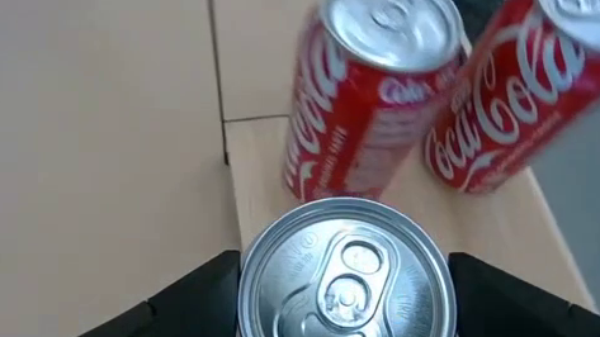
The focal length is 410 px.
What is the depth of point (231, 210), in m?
0.295
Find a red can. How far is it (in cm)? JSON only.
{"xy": [571, 33], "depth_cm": 16.6}
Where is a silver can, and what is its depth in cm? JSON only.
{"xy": [348, 305], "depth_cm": 10.6}
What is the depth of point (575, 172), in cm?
147.2
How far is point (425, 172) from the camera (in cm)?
27.3
